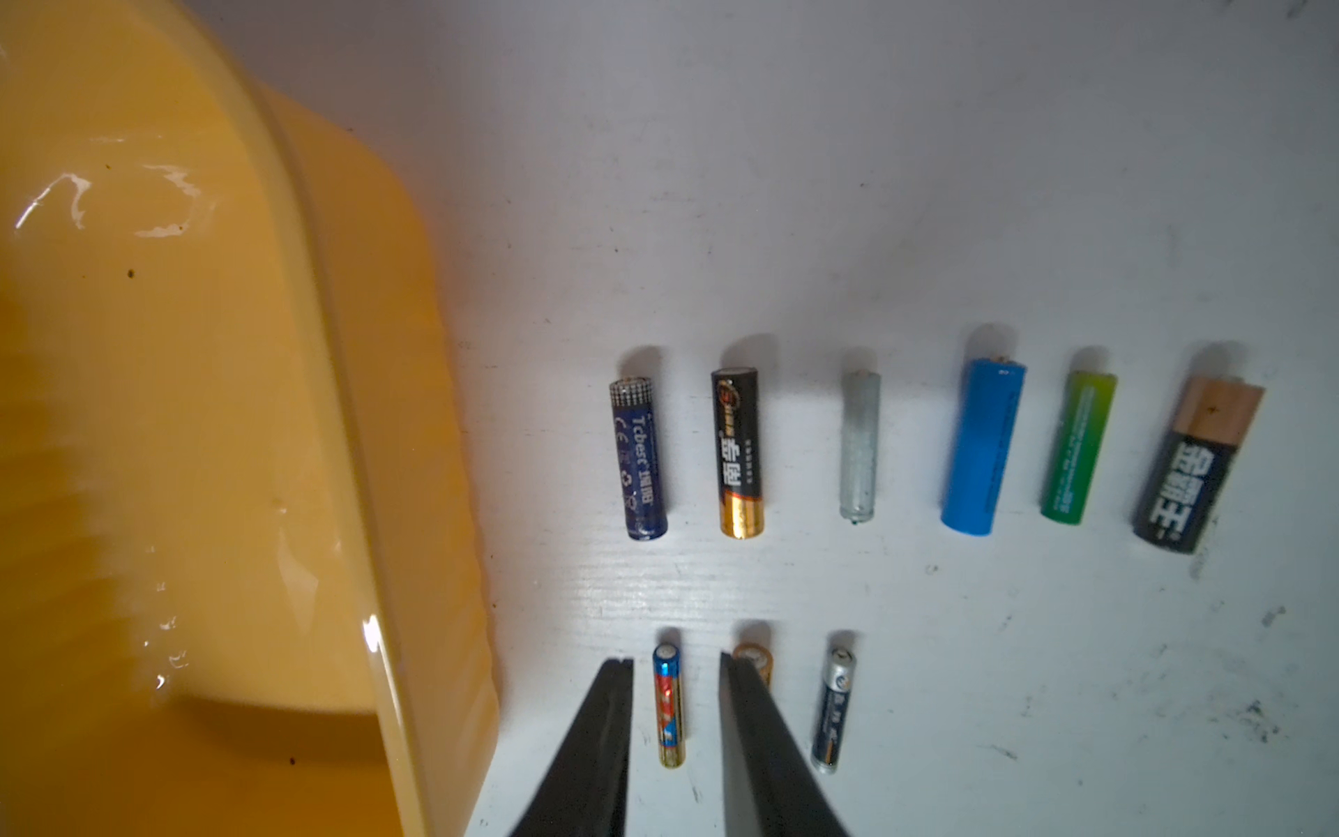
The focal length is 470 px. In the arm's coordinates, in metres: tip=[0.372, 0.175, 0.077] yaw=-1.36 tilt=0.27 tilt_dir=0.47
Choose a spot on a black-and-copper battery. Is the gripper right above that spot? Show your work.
Black-and-copper battery: pixel (732, 381)
Spot straight below the gripper: (685, 534)
Error right in the image ≈ 0.014 m
Error up in the image ≈ 0.050 m
Image right, in the arm's axes = (cos(yaw), sin(yaw)) = (cos(-1.36), sin(-1.36)) = (0.209, -0.978)
Image up, in the arm's axes = (-sin(yaw), cos(yaw)) = (0.978, 0.209)
Move = error right × image right + error up × image up = 0.014 × (0.209, -0.978) + 0.050 × (0.978, 0.209) = (0.052, -0.003) m
Target = tip + move = (0.372, 0.175) + (0.052, -0.003) = (0.424, 0.172) m
Length of the move = √(0.052² + (-0.003)²) = 0.052 m
Lined up (within 0.02 m)? 0.052 ≥ 0.02, so no
